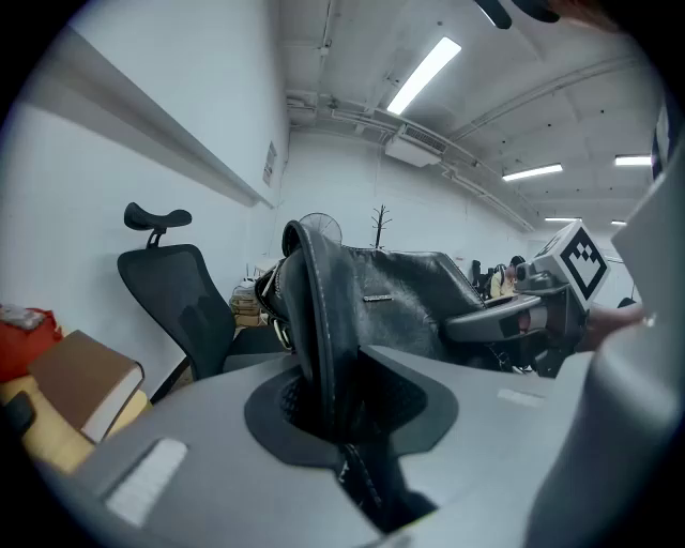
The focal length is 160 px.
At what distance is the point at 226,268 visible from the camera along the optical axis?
1.44 meters

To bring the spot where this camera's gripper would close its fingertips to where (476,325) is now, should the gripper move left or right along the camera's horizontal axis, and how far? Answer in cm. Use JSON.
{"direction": "right", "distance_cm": 12.6}

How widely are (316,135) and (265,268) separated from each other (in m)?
2.77

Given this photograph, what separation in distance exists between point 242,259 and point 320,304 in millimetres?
2131

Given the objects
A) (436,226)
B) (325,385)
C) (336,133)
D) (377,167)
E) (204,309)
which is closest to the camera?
(325,385)

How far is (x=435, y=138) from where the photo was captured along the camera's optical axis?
193.1cm

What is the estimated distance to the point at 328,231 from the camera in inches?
94.92

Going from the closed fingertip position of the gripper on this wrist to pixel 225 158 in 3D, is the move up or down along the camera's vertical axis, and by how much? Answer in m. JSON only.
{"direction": "up", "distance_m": 0.856}

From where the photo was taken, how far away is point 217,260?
125.9cm

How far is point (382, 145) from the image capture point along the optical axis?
260.9cm

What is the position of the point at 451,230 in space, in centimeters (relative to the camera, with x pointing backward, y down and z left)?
(-330.8, -100.7, -251.1)

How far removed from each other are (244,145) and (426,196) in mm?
3342

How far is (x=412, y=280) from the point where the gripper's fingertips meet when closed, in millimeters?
92

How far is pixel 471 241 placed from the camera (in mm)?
3523

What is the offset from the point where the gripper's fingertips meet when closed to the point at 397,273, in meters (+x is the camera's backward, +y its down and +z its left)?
(-0.047, -0.054, -0.046)

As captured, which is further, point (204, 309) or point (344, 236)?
point (344, 236)

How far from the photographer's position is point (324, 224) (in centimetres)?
237.7

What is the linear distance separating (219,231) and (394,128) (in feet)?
9.54

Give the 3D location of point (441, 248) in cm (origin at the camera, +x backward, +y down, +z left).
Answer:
(-330.2, -56.0, -220.7)

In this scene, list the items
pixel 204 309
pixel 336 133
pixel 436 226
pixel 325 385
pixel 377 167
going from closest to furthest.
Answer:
pixel 325 385
pixel 204 309
pixel 336 133
pixel 377 167
pixel 436 226

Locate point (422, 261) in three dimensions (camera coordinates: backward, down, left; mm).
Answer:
(-170, -13, -88)

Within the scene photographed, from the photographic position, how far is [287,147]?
2.30 metres

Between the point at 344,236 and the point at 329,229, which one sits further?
the point at 344,236

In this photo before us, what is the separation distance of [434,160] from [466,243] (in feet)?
7.44

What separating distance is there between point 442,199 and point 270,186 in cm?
349.6

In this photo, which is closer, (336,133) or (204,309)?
(204,309)

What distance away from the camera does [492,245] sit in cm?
378.8
